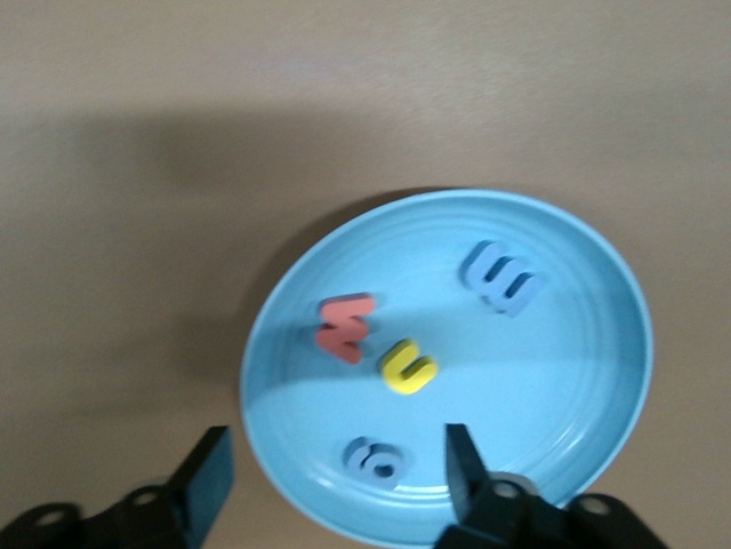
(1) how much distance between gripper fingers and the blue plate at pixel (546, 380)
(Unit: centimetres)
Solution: 12.7 centimetres.
